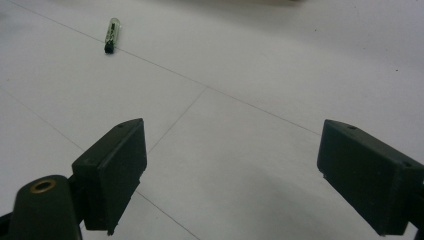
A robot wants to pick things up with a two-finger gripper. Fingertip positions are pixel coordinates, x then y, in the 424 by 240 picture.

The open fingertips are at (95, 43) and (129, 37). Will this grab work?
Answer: Yes

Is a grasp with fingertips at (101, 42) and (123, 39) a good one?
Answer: Yes

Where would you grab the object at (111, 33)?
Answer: [[86, 40], [140, 37]]

